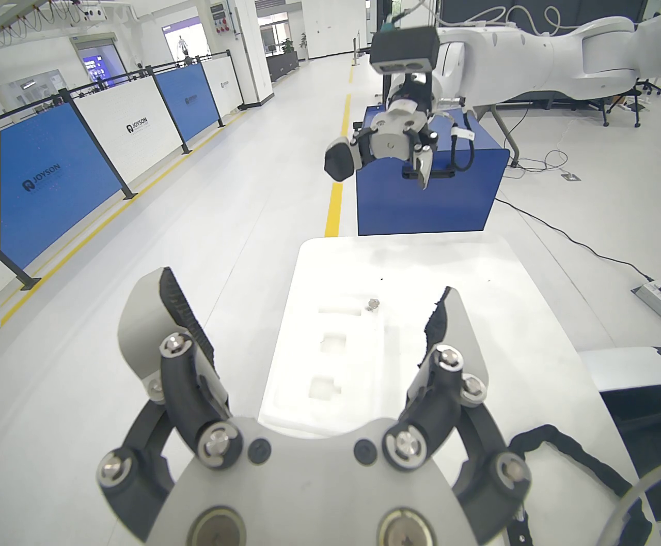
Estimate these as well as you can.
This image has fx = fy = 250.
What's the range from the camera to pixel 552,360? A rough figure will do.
0.4 m

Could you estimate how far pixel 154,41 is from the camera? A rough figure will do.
4.7 m

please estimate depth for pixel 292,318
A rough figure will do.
0.6 m

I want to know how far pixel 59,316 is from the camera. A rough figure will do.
1.6 m

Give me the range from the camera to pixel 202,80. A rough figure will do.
4.1 m

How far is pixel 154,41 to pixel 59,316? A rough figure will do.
6.2 m

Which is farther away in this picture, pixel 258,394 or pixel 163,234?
Pixel 163,234

